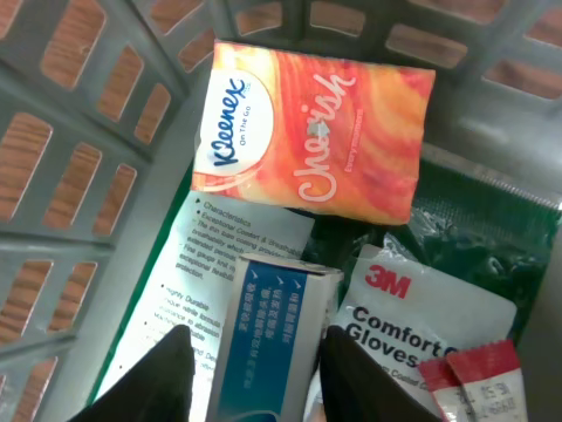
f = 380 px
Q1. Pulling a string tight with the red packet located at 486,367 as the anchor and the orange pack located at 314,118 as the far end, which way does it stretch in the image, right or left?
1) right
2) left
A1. 2

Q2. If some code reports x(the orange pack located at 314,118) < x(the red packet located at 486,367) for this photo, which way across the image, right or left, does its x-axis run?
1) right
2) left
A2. 1

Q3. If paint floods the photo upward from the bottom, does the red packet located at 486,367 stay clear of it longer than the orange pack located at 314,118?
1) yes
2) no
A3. 2

